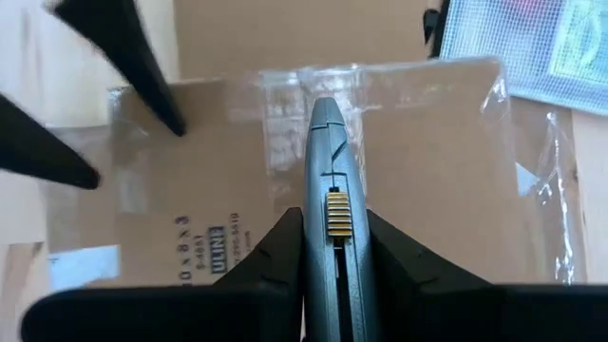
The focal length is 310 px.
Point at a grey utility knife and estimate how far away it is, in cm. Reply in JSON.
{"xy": [328, 180], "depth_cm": 9.1}
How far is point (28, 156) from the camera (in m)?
0.133
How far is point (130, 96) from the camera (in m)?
0.165
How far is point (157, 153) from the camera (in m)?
0.165
